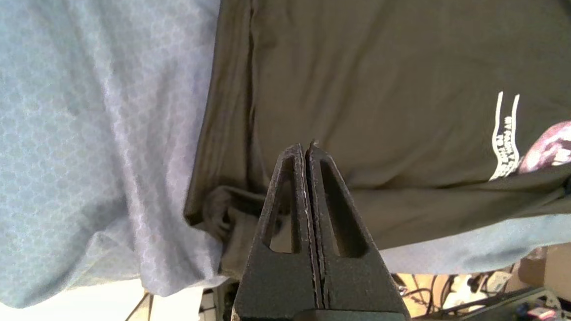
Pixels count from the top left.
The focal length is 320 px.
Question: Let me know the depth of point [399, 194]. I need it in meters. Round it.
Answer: Approximately 0.30 m.

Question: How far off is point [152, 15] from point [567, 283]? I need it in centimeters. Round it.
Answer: Approximately 166 cm.

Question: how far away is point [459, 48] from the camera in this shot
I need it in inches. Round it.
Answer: Approximately 13 in.

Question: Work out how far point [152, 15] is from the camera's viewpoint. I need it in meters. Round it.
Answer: Approximately 0.19 m.

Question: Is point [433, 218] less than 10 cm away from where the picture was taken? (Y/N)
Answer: N.

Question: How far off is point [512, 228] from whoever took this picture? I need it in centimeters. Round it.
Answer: Approximately 43 cm.

